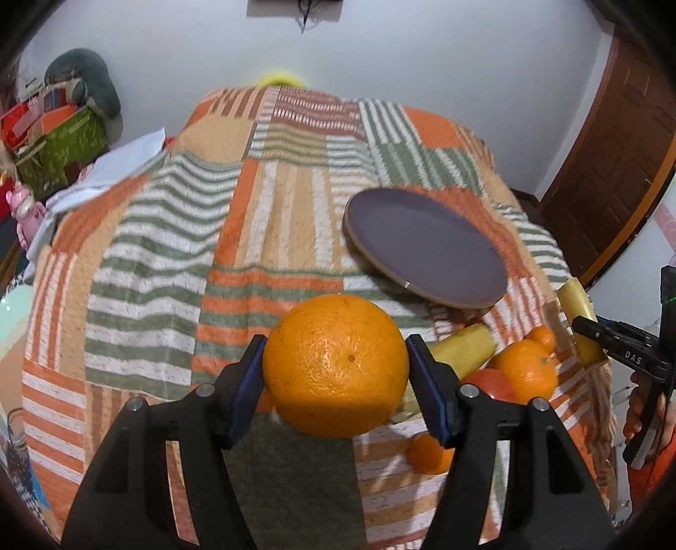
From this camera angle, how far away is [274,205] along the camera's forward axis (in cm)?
26.7

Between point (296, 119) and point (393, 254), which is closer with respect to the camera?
point (393, 254)

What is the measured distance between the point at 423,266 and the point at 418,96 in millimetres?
1297

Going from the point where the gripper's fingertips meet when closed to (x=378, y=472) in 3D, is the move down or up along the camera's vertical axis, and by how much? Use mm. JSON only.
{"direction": "down", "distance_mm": 93}

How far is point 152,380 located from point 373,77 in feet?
4.520

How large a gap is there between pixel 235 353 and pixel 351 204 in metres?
0.185

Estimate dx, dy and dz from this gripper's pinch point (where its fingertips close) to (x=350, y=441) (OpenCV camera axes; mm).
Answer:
(8, 73, 10)

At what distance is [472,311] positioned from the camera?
0.231 meters

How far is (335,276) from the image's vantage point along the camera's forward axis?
225mm

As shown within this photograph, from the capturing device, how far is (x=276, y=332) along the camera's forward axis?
3.90 inches

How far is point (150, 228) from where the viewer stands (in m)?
0.189

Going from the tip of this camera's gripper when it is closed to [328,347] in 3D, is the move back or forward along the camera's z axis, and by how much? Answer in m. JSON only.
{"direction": "back", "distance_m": 0.043}

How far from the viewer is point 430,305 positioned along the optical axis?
0.226 metres

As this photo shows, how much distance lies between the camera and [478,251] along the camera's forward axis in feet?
0.917

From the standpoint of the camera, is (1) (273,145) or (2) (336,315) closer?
(2) (336,315)

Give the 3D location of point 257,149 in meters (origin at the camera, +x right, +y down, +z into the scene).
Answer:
(-0.119, -0.179, 0.336)

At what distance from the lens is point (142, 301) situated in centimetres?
16.4

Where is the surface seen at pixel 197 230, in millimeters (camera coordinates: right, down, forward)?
(-139, -41, 225)

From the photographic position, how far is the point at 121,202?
20.0cm

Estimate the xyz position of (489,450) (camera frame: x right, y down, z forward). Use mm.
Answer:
(37, 44, 45)

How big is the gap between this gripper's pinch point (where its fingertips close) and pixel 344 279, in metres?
0.098

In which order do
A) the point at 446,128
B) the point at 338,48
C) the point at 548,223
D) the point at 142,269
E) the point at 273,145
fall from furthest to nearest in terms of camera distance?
the point at 548,223 → the point at 338,48 → the point at 446,128 → the point at 273,145 → the point at 142,269

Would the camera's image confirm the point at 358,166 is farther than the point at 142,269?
Yes

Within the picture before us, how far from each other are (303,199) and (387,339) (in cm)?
23.3

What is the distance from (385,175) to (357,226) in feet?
0.575

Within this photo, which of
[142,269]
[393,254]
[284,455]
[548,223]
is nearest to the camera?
[284,455]

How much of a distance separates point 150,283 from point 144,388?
86 millimetres
